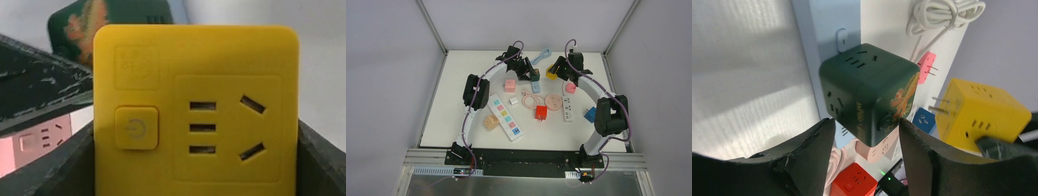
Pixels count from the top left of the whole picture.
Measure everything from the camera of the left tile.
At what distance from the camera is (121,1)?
235 mm

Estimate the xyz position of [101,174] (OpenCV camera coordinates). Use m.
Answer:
(-0.020, 0.021, 0.122)

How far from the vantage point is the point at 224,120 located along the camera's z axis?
0.116 metres

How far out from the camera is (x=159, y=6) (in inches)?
10.30

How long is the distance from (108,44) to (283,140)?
0.179 feet

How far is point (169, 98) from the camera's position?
0.117 m

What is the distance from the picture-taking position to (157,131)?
11.7 centimetres

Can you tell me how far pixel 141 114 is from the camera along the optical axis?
0.384ft

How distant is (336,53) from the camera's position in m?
0.248

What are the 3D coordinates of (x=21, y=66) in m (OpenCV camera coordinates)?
(-0.077, -0.017, 0.224)

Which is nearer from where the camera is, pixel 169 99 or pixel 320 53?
pixel 169 99

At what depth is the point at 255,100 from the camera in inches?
4.50

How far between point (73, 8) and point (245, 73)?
0.159 metres

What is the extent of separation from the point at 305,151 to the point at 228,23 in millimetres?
183

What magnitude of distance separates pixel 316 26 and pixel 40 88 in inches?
6.40

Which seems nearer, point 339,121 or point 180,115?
point 180,115

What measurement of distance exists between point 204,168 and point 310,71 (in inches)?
6.45

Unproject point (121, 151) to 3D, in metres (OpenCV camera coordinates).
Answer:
(-0.014, 0.014, 0.121)

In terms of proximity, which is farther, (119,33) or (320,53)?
(320,53)

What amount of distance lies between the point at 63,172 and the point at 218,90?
1.76 inches

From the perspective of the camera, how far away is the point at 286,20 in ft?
0.863
